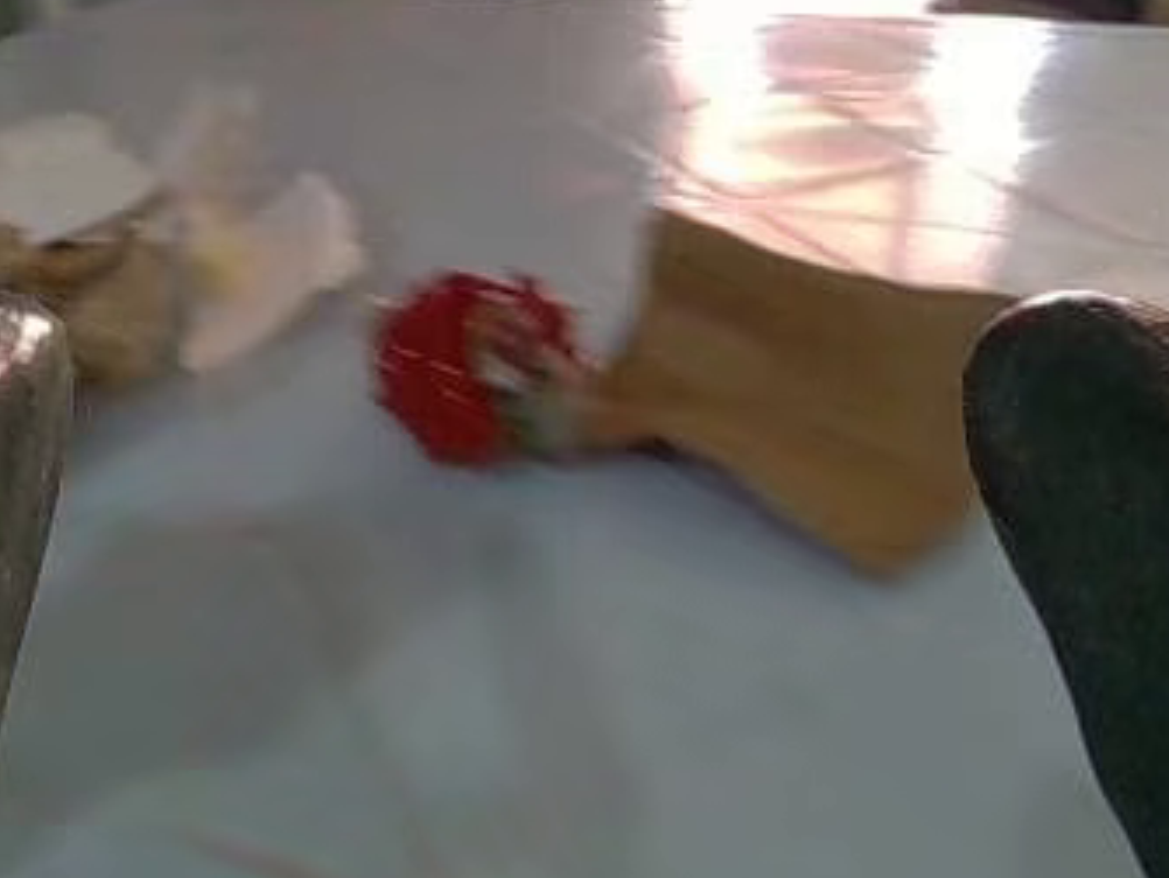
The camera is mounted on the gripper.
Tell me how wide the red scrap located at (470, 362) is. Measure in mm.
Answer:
47mm.
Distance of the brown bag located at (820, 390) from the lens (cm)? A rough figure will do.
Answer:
35cm.
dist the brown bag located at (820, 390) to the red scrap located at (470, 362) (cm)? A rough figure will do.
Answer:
9cm.
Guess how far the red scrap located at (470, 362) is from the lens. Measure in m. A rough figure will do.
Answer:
0.33m.
